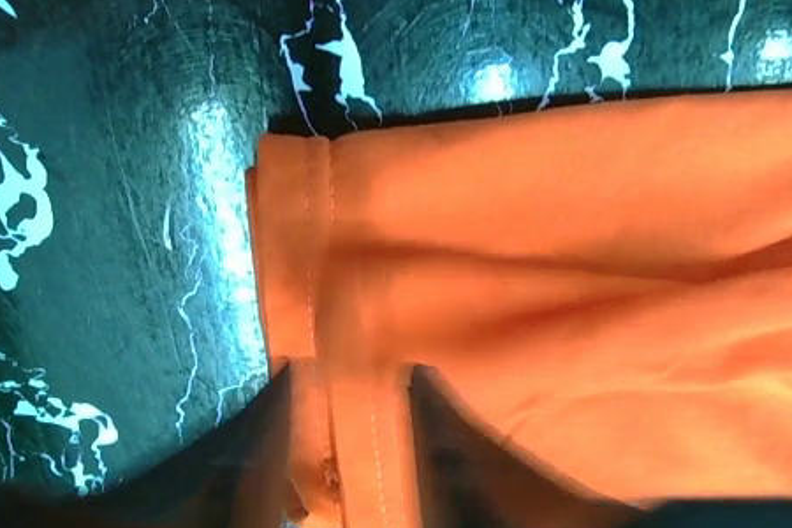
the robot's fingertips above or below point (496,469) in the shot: above
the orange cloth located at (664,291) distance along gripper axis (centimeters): 3
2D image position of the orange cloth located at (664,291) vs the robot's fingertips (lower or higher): higher
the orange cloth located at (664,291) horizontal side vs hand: right
